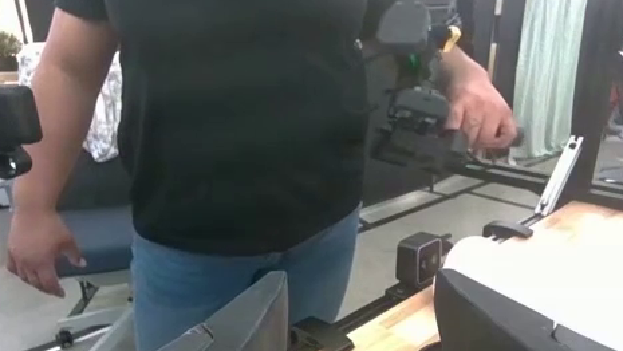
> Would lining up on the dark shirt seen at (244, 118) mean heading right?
No.
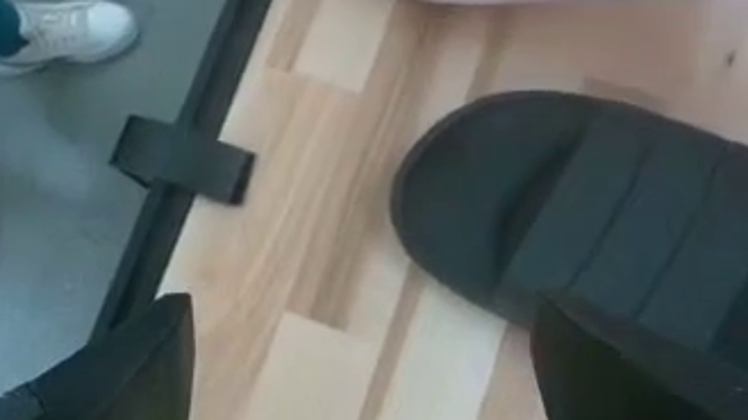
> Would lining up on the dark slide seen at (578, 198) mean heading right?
Yes.
